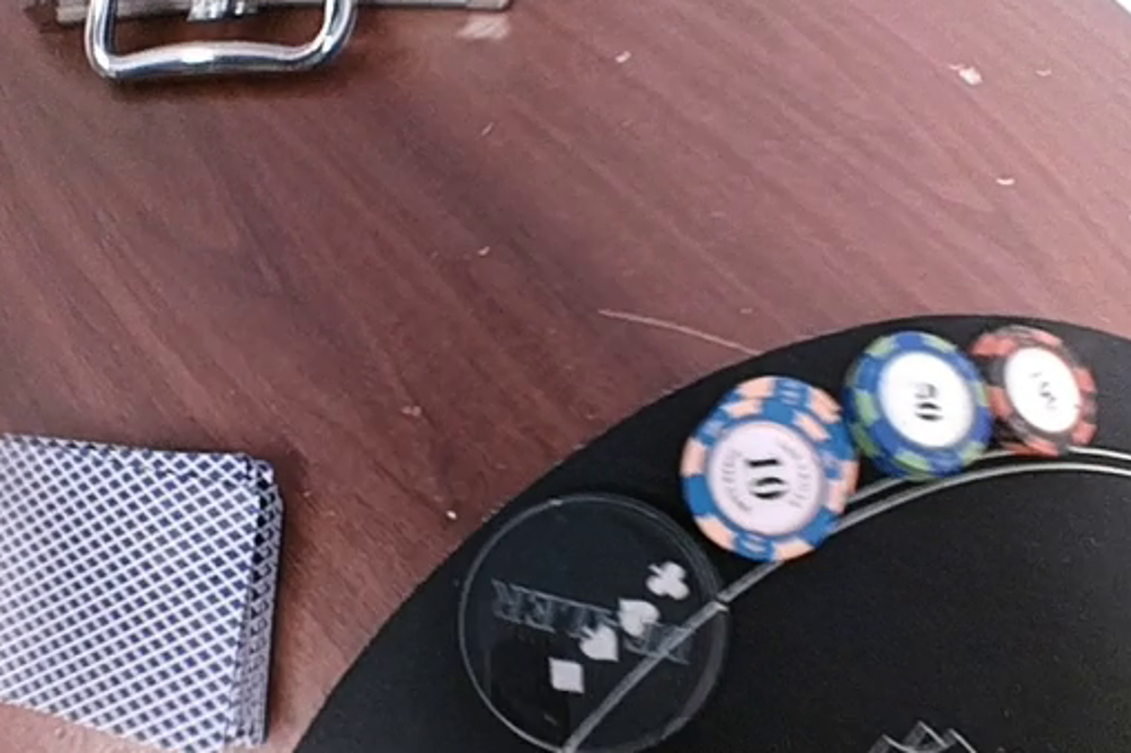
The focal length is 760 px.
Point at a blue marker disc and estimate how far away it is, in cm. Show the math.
Location: (767, 463)
Opposite edges: (696, 431), (843, 504)
Apparent size = sqrt((843 - 696)^2 + (504 - 431)^2) = 164 px
Real size ≈ 4.1 cm
Distance from the camera = focal length * real size / apparent size = 760 * 4.1 / 164 = 19.0 cm
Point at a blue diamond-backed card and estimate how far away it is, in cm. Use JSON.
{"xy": [116, 591], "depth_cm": 14.1}
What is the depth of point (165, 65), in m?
0.199
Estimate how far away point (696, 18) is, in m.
0.249
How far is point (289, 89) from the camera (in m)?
0.212
